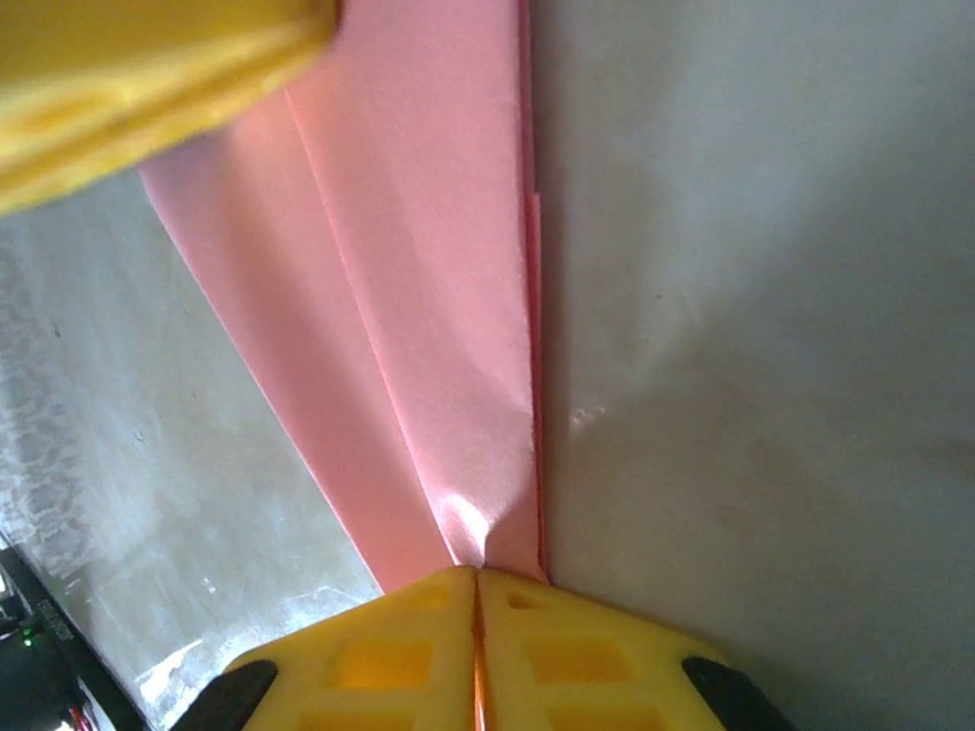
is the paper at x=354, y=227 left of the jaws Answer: yep
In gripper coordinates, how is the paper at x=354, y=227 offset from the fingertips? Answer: left by 1.9 centimeters; up by 5.4 centimeters; forward by 1.7 centimeters
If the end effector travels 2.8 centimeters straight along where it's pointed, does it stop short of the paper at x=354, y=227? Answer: nope
